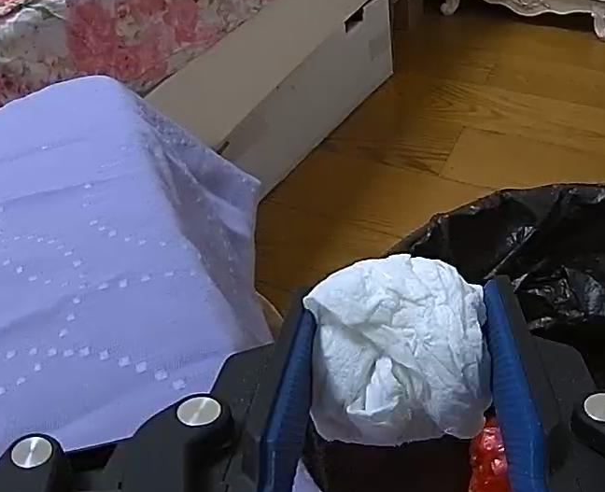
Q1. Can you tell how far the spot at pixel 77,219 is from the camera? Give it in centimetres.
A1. 24.3 centimetres.

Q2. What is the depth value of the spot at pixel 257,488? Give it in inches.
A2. 2.8 inches.

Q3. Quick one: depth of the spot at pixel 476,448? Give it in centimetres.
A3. 30.6 centimetres.

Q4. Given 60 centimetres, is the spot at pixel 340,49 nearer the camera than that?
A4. No.

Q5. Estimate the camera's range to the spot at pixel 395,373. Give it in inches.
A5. 4.1 inches.

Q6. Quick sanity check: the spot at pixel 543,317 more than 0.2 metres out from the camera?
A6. Yes.

